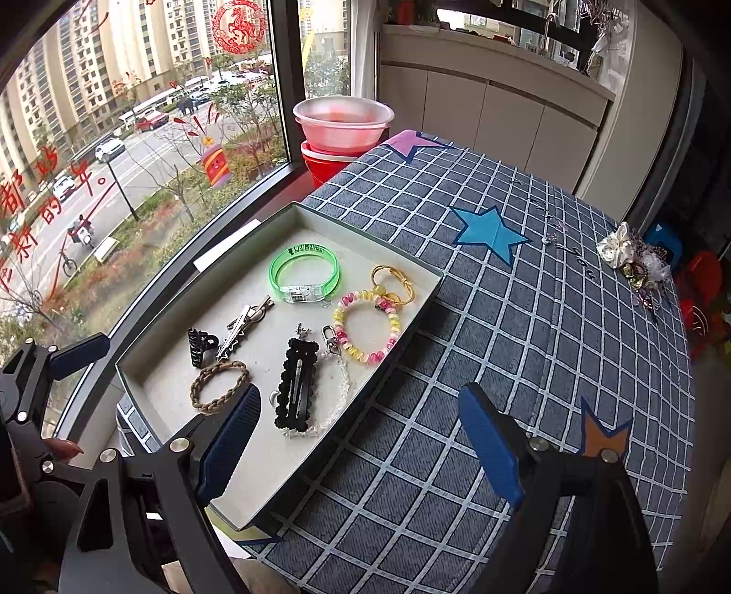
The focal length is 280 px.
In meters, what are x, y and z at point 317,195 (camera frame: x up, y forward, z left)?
(0.176, 0.398, 0.061)

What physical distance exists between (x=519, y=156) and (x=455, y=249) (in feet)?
4.04

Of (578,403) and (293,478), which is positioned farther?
(578,403)

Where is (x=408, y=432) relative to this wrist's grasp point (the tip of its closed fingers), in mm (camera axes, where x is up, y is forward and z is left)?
(-66, 91, -41)

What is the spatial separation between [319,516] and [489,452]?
172mm

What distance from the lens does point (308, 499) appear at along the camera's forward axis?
0.19 metres

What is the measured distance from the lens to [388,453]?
0.690 feet

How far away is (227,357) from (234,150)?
3.228ft

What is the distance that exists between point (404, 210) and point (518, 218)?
194 millimetres

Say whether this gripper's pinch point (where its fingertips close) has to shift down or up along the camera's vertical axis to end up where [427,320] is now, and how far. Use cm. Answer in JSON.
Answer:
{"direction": "up", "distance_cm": 2.8}

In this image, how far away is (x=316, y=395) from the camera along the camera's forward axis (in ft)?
0.77

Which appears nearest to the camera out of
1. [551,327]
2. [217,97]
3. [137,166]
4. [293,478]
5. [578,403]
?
[293,478]

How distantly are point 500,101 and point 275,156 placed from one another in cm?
109.8

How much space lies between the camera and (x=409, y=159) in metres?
0.47

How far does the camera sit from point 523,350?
258 mm

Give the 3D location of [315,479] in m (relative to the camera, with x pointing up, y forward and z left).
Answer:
(-0.136, 0.198, 0.034)

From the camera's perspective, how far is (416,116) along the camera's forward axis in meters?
1.19

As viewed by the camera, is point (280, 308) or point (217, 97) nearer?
point (280, 308)

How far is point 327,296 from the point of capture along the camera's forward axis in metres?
0.29

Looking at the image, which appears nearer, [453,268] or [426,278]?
[426,278]

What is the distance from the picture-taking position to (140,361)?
234 millimetres

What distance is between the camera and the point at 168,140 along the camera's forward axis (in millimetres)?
611

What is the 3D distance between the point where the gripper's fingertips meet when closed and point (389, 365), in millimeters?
128

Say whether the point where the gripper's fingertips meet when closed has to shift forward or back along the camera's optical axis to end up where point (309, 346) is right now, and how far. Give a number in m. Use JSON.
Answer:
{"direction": "forward", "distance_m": 0.117}

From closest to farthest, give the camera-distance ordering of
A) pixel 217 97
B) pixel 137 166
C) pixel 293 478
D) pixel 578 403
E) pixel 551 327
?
pixel 293 478, pixel 578 403, pixel 551 327, pixel 137 166, pixel 217 97

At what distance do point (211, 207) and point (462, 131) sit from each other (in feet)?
4.03

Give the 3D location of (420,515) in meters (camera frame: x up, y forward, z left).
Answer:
(-0.164, 0.180, -0.050)
